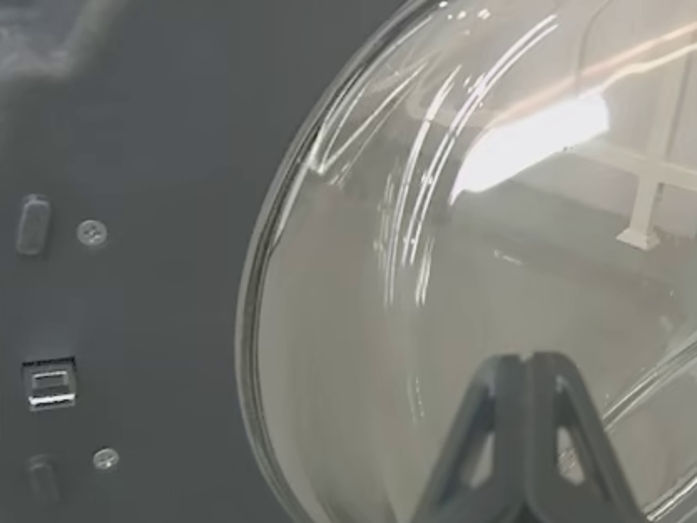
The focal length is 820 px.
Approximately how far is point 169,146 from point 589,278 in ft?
0.431

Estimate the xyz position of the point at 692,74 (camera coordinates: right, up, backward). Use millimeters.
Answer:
(107, 59, -240)

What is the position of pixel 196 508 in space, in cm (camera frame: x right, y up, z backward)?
(-4.7, -7.9, -28.3)

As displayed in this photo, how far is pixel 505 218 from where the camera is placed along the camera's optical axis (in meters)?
0.240

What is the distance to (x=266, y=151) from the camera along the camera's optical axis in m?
0.246

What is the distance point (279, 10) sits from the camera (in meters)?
0.231

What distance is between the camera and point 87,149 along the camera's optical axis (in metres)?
0.231

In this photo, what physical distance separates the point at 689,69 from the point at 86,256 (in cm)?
18.3

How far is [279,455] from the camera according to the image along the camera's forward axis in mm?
285

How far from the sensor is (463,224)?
236 millimetres

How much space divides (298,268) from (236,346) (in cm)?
3.2

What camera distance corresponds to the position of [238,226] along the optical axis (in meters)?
0.252

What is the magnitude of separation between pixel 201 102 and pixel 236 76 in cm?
1.2

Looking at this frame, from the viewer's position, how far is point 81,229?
0.238 meters

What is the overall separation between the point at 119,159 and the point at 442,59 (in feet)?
0.301

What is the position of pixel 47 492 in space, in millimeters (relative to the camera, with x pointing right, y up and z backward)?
(-85, -67, -266)

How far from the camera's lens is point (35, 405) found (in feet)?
0.836

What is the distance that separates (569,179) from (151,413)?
0.144 m
